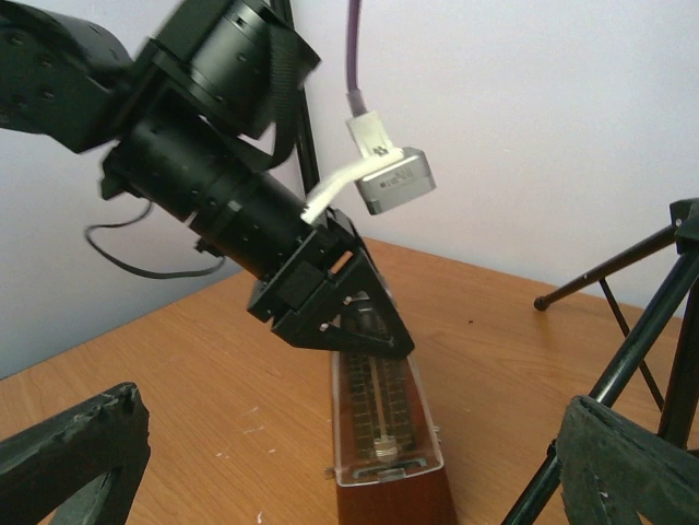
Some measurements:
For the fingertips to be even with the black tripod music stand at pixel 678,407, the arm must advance 16 centimeters.
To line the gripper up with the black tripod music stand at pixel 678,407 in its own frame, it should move 24 centimeters right and 17 centimeters down.
